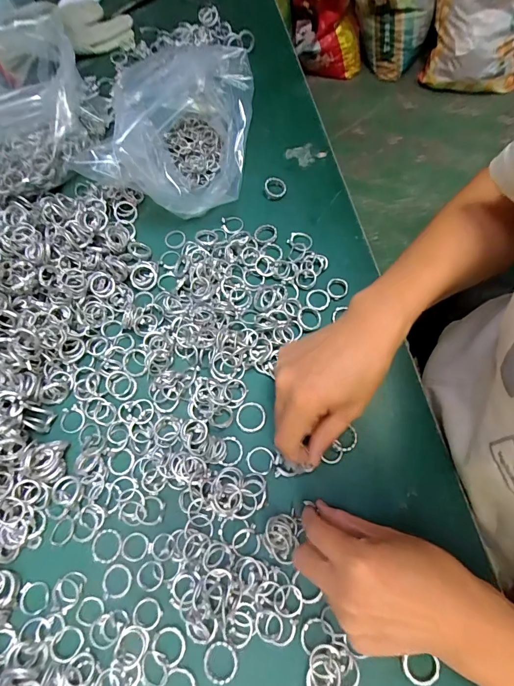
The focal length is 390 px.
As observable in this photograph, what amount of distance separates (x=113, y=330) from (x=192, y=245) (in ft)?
0.380

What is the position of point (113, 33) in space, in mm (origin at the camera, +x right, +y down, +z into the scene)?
(-192, -414, 520)

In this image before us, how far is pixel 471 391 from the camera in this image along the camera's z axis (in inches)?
12.24

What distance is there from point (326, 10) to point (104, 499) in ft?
5.747

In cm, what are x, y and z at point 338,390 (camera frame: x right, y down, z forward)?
(5.4, 3.2, 25.7)

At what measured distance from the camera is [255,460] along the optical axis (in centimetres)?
32.0

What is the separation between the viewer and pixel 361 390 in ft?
0.872

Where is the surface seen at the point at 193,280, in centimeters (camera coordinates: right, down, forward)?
(-6.0, -6.0, 37.0)

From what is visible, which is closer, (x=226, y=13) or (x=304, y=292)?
(x=304, y=292)

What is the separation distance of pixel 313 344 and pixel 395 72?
188.0cm

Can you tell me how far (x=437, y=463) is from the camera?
306mm

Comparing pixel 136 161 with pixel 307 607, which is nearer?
pixel 307 607

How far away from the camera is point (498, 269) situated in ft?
1.093

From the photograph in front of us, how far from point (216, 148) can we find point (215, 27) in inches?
8.84

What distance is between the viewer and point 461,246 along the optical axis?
0.986 feet

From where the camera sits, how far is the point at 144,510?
12.10 inches

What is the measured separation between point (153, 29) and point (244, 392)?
0.533 m

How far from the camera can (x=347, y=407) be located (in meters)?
0.270

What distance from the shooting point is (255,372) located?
0.349 metres

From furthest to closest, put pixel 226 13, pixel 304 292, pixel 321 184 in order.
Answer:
pixel 226 13 > pixel 321 184 > pixel 304 292

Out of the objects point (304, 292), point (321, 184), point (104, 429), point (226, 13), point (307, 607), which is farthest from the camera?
point (226, 13)

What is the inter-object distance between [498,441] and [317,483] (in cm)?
13.3

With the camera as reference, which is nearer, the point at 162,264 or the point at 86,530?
the point at 86,530
